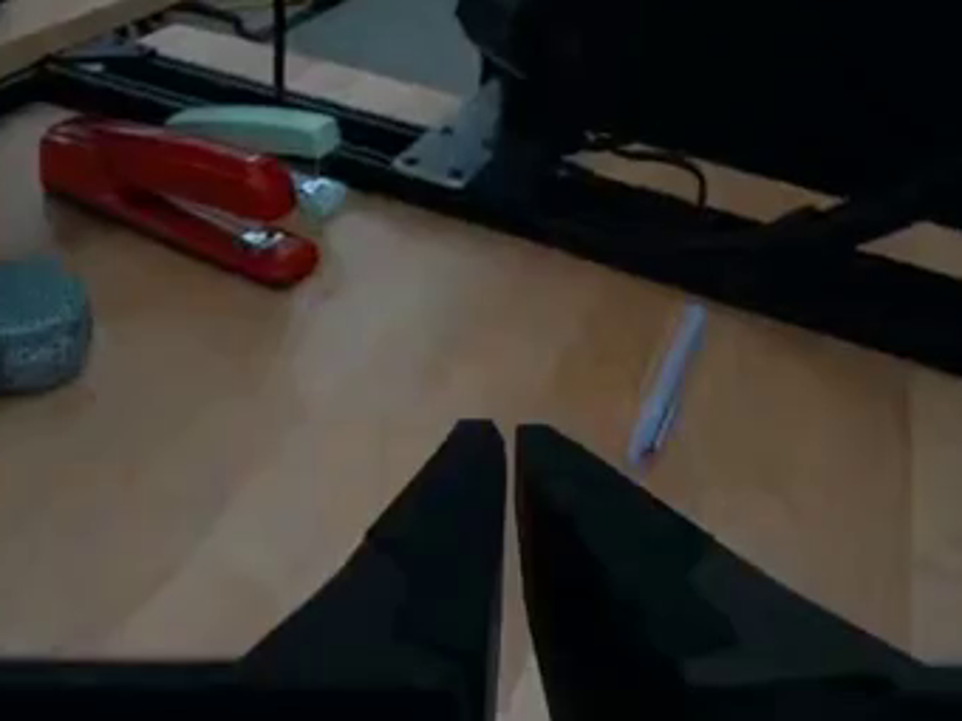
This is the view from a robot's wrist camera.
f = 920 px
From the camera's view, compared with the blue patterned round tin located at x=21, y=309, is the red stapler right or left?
Right
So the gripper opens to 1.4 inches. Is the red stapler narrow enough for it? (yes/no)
No
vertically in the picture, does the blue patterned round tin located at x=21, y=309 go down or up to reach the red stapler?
Up
